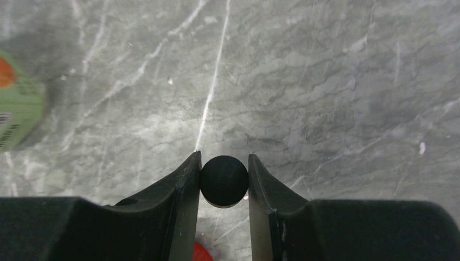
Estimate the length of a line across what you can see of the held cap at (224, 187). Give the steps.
Physical size ≈ 2.9 cm
Opposite edges: (224, 155), (224, 207)
Size in pixels = 207 - 155 = 52 px
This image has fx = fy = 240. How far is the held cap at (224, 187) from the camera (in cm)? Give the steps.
Distance = focal length × physical size / size in pixels = 240 × 2.9 / 52 = 13.4 cm
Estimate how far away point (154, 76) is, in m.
0.18
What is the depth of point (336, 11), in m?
0.16
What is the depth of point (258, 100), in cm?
17.4
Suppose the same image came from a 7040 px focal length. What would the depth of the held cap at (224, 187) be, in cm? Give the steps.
Distance = focal length × physical size / size in pixels = 7040 × 2.9 / 52 = 392.6 cm
